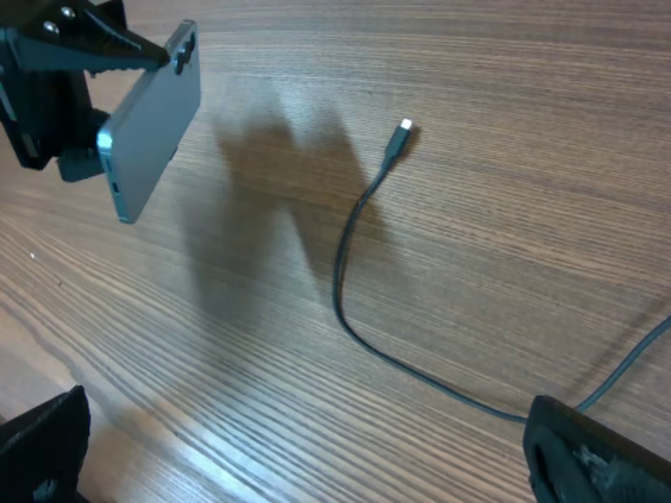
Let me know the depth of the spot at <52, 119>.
Around 290 mm.
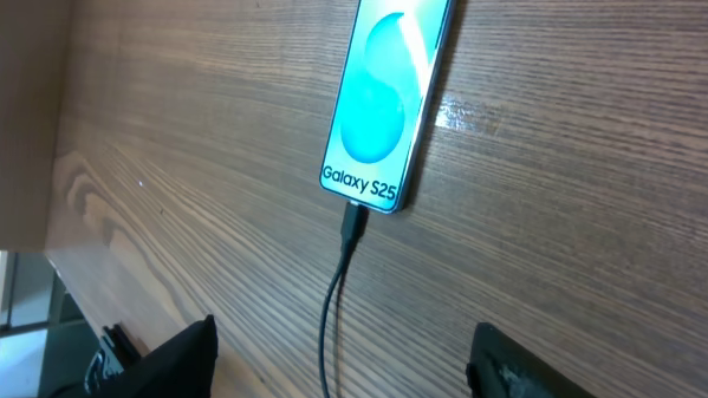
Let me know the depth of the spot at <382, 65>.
Around 242 mm.
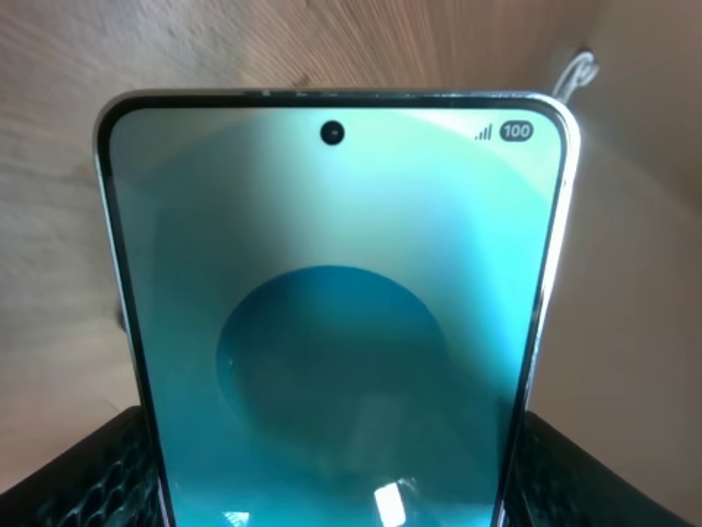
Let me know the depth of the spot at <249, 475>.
Around 87 mm.
